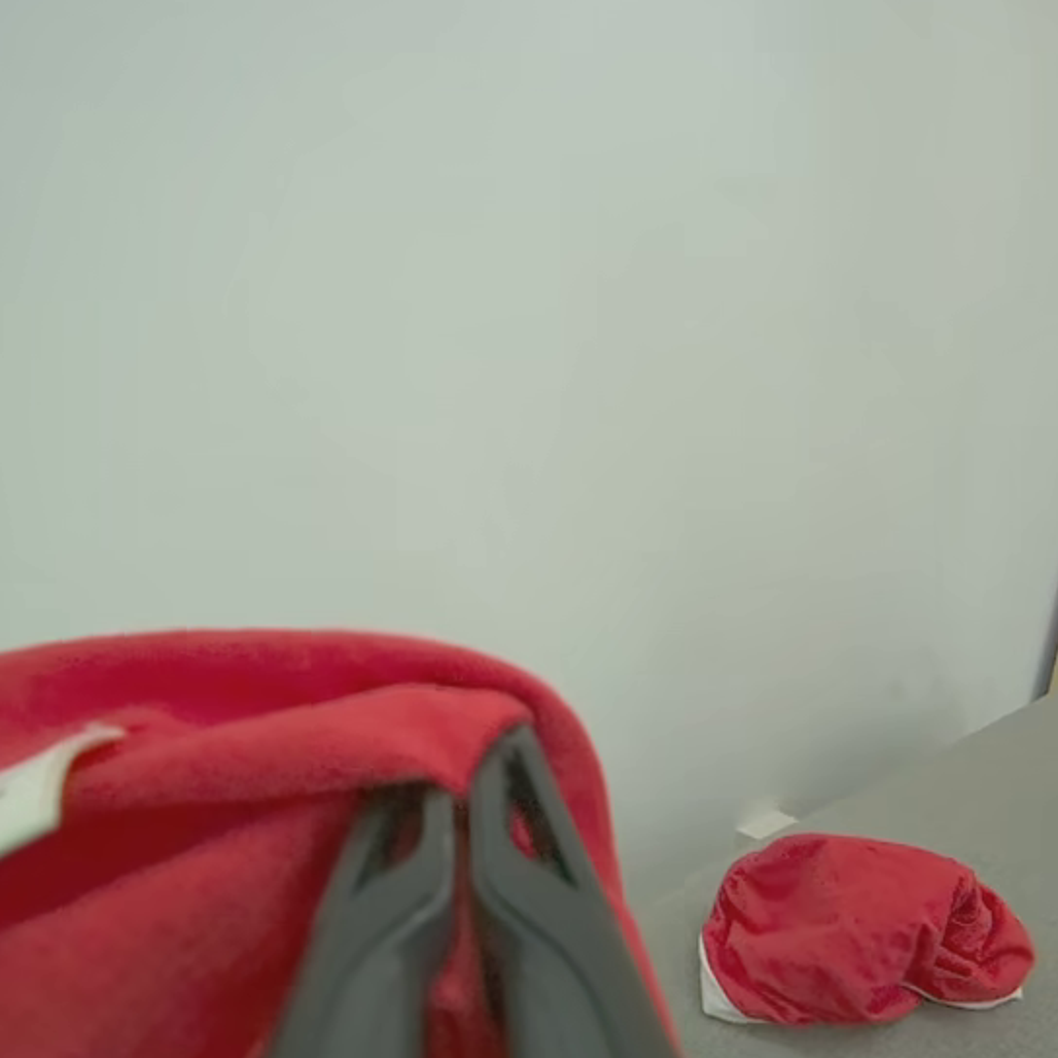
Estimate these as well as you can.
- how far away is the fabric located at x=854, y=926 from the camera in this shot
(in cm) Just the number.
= 50.8
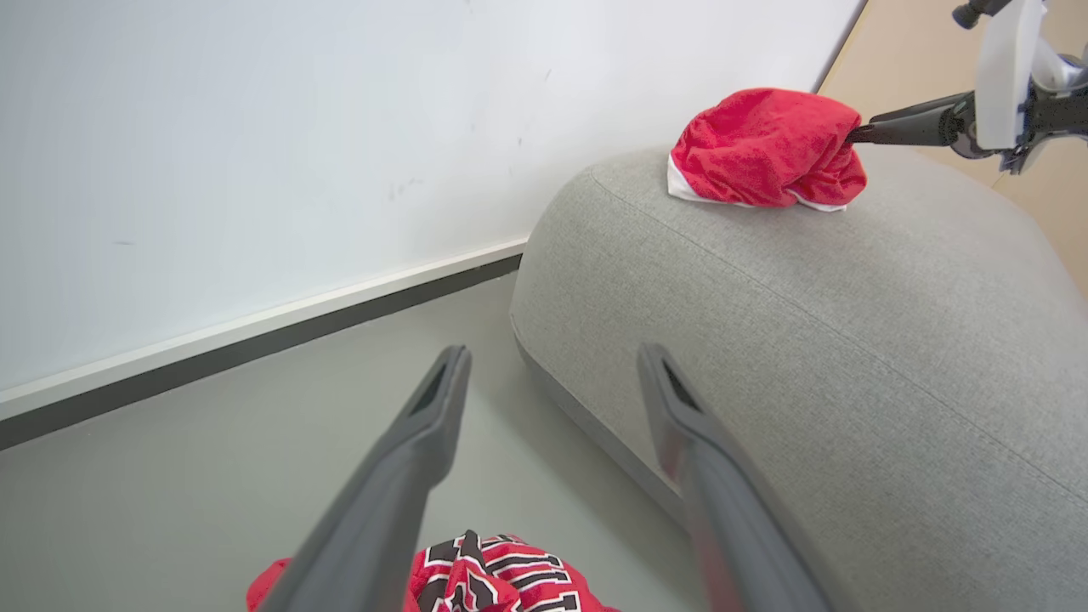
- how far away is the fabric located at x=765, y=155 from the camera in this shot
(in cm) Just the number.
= 33.1
